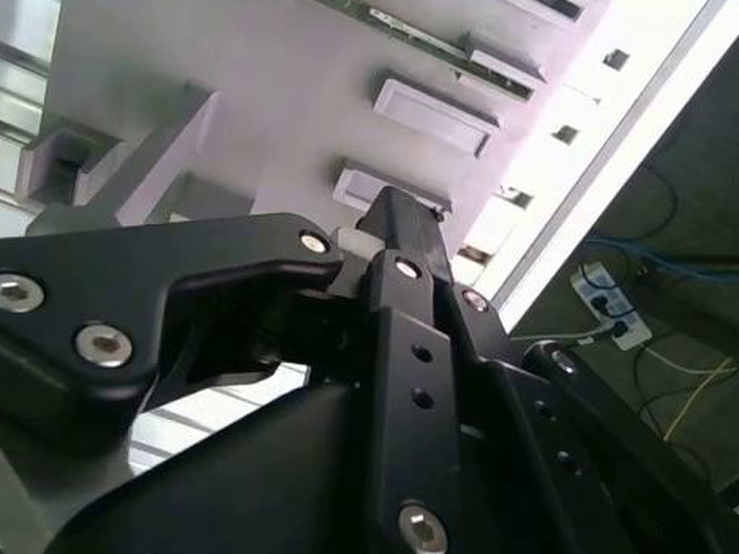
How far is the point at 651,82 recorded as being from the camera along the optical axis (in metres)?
0.292

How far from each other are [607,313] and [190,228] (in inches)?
53.12

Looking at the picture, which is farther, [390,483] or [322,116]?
[322,116]

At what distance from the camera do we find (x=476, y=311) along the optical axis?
12.8cm

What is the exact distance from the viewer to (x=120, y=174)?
208 millimetres

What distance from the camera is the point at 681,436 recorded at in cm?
157.1

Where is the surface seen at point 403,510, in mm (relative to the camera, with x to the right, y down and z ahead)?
(4, 25, 68)

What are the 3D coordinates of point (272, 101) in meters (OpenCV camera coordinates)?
(-0.045, -0.082, 0.289)

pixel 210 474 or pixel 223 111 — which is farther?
pixel 223 111

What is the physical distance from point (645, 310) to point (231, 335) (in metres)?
1.371

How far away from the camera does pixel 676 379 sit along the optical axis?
146.7cm

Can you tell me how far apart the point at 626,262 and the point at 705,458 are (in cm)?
67.8

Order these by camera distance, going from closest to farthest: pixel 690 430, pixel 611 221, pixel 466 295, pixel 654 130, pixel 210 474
pixel 210 474 < pixel 466 295 < pixel 654 130 < pixel 611 221 < pixel 690 430

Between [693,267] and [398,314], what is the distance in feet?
4.302

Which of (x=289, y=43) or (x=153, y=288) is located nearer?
(x=153, y=288)

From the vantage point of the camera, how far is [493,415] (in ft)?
0.328

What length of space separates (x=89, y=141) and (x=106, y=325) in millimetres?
253

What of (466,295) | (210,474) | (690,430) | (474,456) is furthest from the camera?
(690,430)

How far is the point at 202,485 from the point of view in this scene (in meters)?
0.067

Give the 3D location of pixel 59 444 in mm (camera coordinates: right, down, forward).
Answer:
(-36, 19, 71)

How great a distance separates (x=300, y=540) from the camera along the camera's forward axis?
67 mm

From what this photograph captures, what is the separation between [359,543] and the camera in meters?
0.065

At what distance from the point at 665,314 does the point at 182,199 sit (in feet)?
4.166
